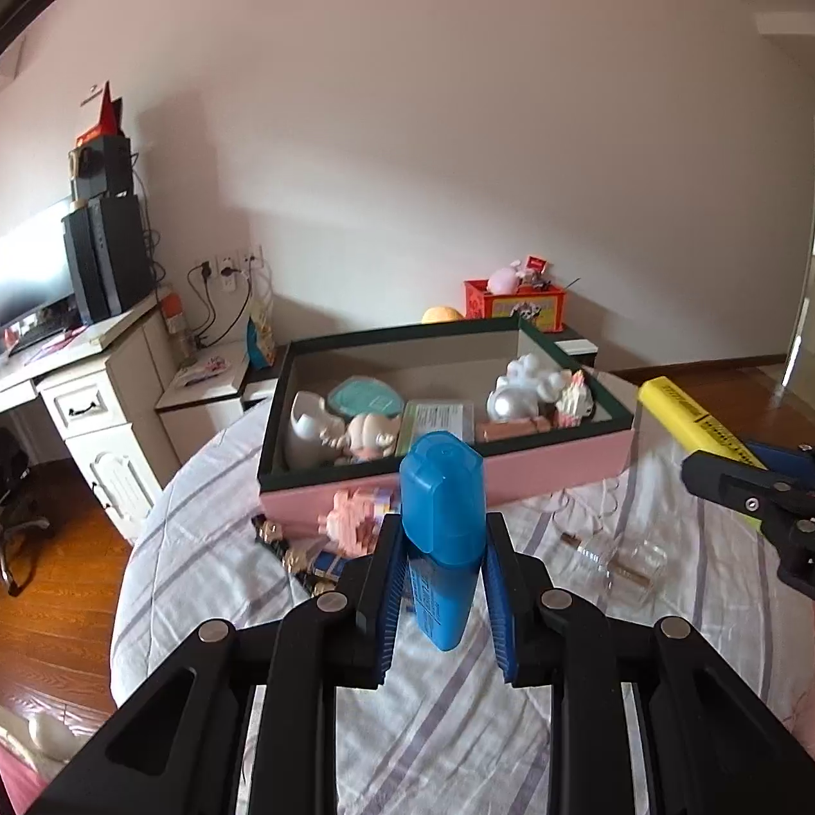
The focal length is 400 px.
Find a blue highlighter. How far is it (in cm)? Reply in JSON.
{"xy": [441, 471], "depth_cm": 8.9}
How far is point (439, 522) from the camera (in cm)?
9.1
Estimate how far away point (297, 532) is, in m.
0.26
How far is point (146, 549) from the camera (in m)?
0.24
